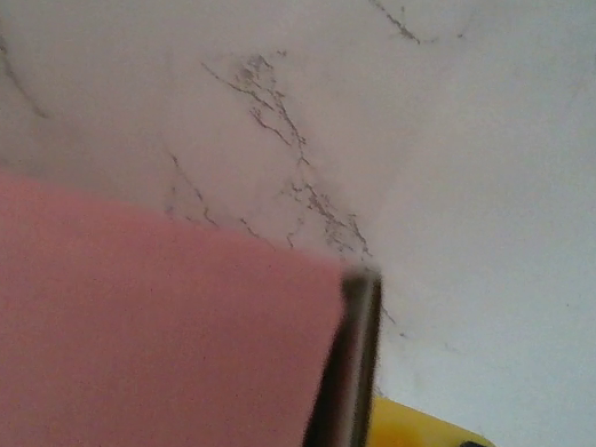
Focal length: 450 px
| farther of pixel (x=529, y=216) and pixel (x=405, y=439) | Pixel (x=529, y=216). |
| distance pixel (x=143, y=196) to pixel (x=68, y=7) | 56 mm. |
| deeper of pixel (x=176, y=45) and pixel (x=143, y=196) | Pixel (x=143, y=196). |
| pixel (x=275, y=143) range from camera | 128 mm. |
| pixel (x=372, y=36) depth estimate | 114 mm. |
| pixel (x=68, y=7) distance to camera | 120 mm. |
